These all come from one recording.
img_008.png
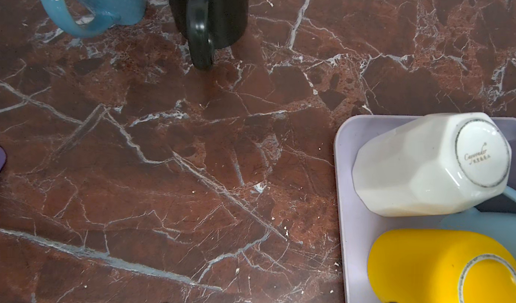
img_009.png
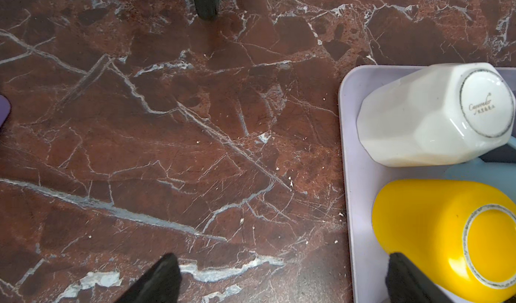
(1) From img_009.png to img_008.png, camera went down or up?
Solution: up
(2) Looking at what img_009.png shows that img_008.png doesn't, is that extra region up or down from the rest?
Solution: down
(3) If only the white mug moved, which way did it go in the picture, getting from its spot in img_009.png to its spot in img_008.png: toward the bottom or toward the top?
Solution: toward the bottom
